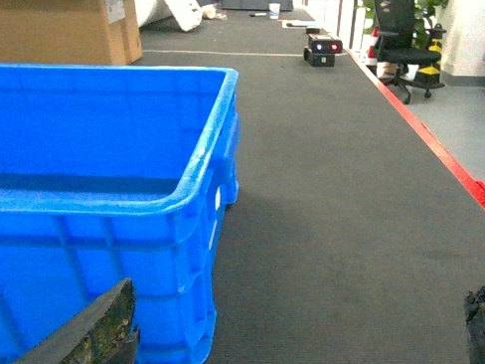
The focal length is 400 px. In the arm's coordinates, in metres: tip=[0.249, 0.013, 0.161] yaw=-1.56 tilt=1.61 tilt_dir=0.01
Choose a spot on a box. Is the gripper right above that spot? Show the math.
Box: at (87, 251)
Going straight down, the gripper lands: below the picture
Gap right in the picture ~ -0.121 m
Gap up in the picture ~ 0.123 m
Picture right, in the arm's axes = (cos(yaw), sin(yaw)) = (cos(-1.56), sin(-1.56)) = (0.011, -1.000)
Picture up, in the arm's axes = (-sin(yaw), cos(yaw)) = (1.000, 0.011)
Move = gap right * picture right + gap up * picture up = -0.121 * (0.011, -1.000) + 0.123 * (1.000, 0.011) = (0.122, 0.122) m
Goal = tip + move = (0.249, 0.013) + (0.122, 0.122) = (0.371, 0.135) m
Distance to move = sqrt(0.122**2 + 0.122**2) = 0.173 m
Lined up (within 0.02 m)? 0.173 >= 0.02, so no
